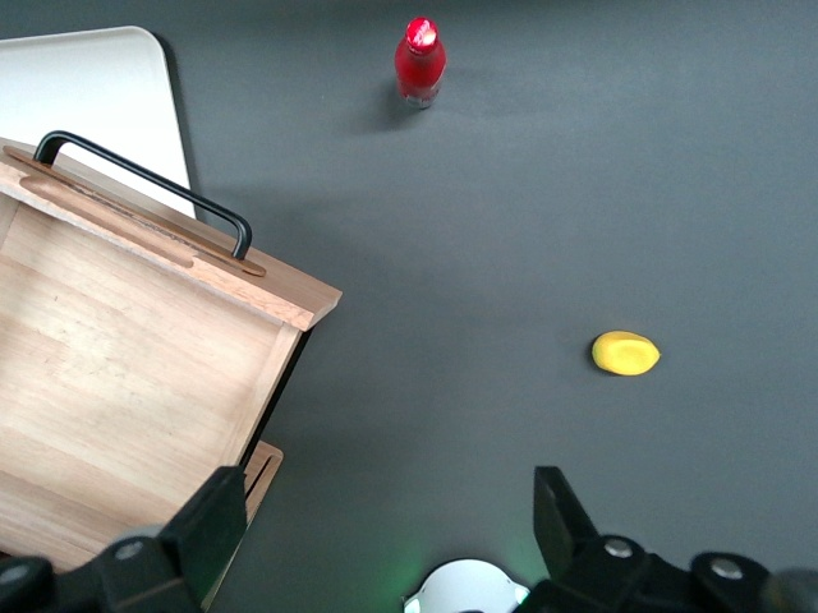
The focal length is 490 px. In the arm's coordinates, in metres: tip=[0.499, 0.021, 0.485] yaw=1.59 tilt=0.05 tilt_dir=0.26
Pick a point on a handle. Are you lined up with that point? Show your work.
Handle: at (46, 152)
Spot straight below the gripper: (405, 279)
Gap right in the image ~ -0.258 m
Gap up in the image ~ 0.133 m
Image right, in the arm's axes = (cos(yaw), sin(yaw)) = (cos(1.59), sin(1.59)) = (-0.019, 1.000)
Image up, in the arm's axes = (-sin(yaw), cos(yaw)) = (-1.000, -0.019)
Move = gap right * image right + gap up * image up = -0.258 * (-0.019, 1.000) + 0.133 * (-1.000, -0.019) = (-0.128, -0.261) m
New position = tip + move = (0.499, 0.021) + (-0.128, -0.261) = (0.371, -0.240) m
Distance to move = sqrt((-0.128)**2 + (-0.261)**2) = 0.291 m
Lined up (within 0.02 m)? 0.291 >= 0.02, so no
